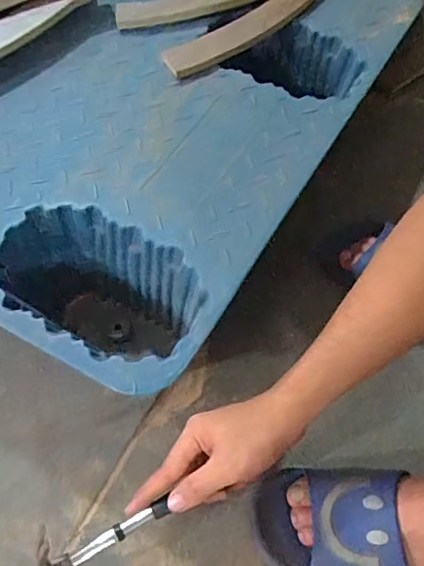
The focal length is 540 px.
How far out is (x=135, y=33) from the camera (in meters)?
0.761

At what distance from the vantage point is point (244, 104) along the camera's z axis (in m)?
0.684

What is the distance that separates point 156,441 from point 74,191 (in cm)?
29.3

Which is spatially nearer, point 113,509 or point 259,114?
point 113,509

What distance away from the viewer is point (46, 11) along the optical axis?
738 mm

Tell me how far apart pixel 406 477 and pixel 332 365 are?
0.163 metres

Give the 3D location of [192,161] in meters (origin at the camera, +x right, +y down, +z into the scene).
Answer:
(-0.022, -0.143, 0.637)

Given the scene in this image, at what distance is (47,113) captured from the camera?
67.4cm

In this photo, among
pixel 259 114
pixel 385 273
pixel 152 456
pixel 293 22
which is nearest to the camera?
pixel 385 273

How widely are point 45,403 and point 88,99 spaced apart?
1.214 ft

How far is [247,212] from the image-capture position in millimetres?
600

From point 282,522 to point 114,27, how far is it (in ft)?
2.215

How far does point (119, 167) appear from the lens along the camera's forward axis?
0.636 meters

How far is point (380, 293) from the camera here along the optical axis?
1.458 feet

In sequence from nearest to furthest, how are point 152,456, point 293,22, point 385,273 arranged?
point 385,273 < point 152,456 < point 293,22

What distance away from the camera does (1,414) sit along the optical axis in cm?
63.9

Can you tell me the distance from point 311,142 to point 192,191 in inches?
6.45

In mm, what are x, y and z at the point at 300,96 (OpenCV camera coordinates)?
(118, -247, 699)

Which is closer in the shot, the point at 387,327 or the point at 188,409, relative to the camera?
the point at 387,327

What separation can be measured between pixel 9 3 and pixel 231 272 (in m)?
0.487

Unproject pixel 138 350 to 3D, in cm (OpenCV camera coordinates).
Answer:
(-8.6, 8.1, 66.3)

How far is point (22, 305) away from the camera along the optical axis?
57.3 cm

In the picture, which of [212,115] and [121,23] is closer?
[212,115]
